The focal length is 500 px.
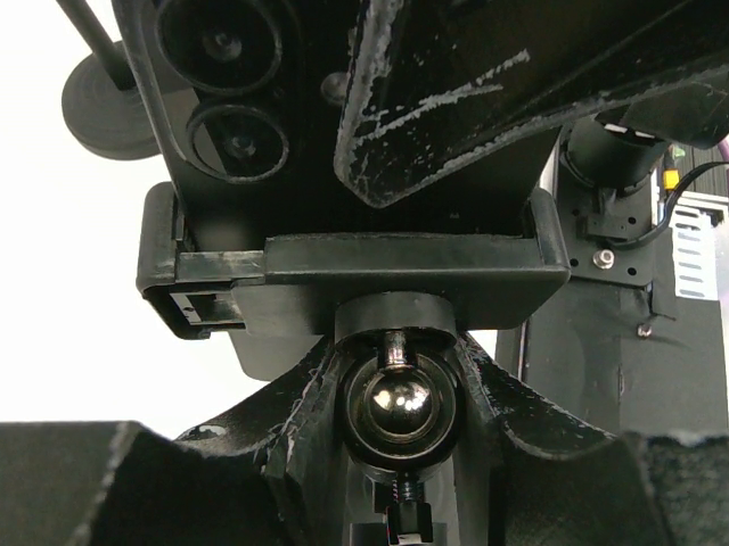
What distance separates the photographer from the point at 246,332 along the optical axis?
0.132 metres

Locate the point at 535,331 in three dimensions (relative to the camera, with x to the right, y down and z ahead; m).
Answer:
(0.105, 0.036, 0.301)

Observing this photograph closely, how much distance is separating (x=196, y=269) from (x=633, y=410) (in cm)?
27.1

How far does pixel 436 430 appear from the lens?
10.3 centimetres

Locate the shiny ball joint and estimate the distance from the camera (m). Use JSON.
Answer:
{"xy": [399, 398], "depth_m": 0.102}

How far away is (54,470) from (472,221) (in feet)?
0.285

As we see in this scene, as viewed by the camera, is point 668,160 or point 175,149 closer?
point 175,149

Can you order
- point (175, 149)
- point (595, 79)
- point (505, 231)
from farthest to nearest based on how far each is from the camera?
point (505, 231) > point (175, 149) > point (595, 79)

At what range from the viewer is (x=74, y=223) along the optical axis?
37.2 cm

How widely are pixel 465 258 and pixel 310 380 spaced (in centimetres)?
4.0

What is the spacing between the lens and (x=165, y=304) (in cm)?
11.1

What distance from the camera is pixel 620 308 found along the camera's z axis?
0.297m

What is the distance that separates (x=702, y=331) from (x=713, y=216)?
0.269ft

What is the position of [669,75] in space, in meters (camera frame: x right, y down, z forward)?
(0.039, -0.025, 0.061)

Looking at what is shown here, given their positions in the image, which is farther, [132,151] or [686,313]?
[132,151]

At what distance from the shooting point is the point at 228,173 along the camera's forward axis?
0.091 metres

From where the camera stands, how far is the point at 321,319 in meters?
0.117

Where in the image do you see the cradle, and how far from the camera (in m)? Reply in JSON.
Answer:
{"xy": [350, 271], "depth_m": 0.101}

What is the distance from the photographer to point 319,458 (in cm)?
8.4
